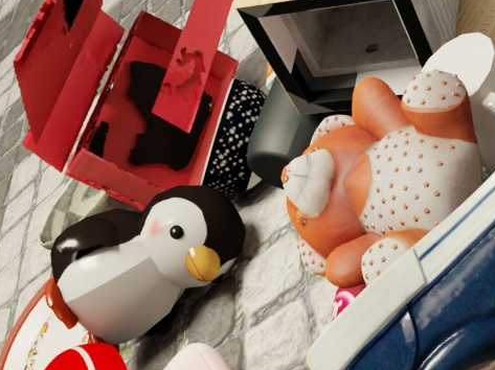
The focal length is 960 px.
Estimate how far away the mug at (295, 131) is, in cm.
91.1
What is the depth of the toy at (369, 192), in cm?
69.9
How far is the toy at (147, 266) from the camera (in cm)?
94.9
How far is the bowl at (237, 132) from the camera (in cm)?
98.9
